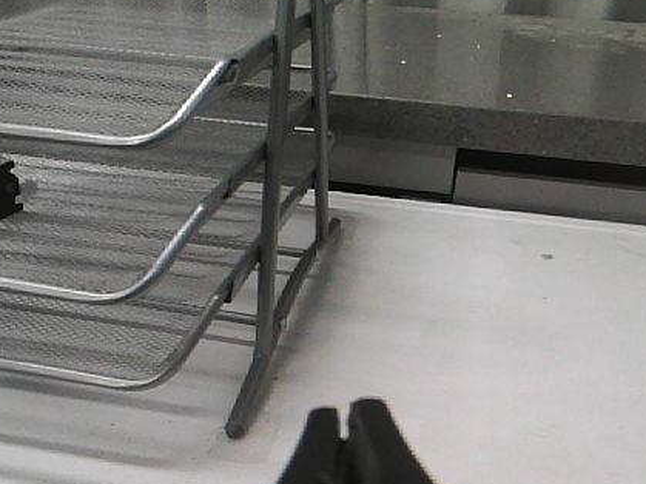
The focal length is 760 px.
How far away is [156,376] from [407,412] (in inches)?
5.63

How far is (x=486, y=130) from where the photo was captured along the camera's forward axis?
654 millimetres

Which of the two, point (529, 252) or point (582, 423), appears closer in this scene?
point (582, 423)

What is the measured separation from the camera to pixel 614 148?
2.079ft

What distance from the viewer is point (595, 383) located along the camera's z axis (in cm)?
45.2

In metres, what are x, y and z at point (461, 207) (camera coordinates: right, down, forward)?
(0.127, -0.032, 0.691)

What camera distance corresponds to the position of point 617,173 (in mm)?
656

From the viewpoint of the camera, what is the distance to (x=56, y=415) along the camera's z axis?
1.337 ft

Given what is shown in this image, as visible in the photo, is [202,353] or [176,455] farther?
[202,353]

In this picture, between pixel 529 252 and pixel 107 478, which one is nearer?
pixel 107 478

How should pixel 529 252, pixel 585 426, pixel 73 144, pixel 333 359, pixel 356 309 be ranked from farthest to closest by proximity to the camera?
pixel 529 252
pixel 356 309
pixel 333 359
pixel 585 426
pixel 73 144

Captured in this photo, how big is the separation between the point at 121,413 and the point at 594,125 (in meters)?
0.44

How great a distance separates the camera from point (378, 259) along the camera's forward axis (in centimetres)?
58.9

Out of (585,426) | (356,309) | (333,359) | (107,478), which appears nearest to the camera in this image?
(107,478)

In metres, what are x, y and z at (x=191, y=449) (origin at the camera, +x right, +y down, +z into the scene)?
(-0.067, 0.106, 0.388)

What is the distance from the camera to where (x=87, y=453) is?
381 millimetres

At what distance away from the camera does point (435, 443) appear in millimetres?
399

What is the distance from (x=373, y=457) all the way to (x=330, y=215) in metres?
0.57

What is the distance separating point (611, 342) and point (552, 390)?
76mm

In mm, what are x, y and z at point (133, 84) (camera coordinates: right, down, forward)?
(-102, -85, 414)

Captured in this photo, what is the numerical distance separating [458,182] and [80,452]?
423 millimetres

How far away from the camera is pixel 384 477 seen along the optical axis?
0.288ft

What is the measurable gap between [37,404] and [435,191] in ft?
1.34
